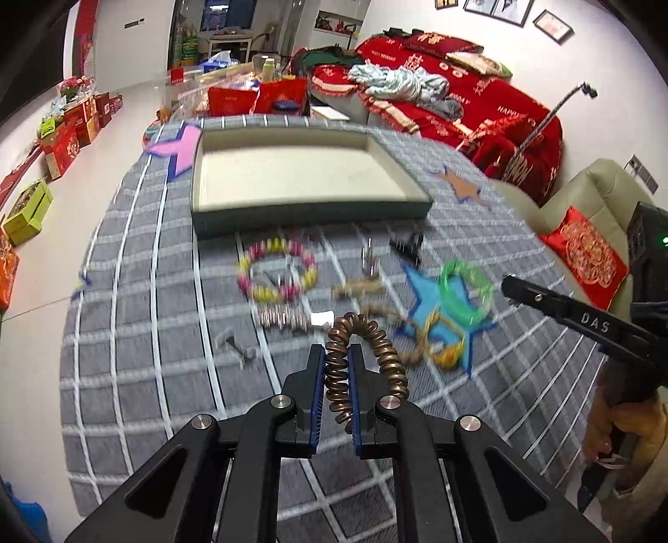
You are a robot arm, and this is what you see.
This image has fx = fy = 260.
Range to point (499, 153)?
805 millimeters
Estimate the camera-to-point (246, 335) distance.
188 millimeters
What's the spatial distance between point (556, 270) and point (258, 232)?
573 millimeters
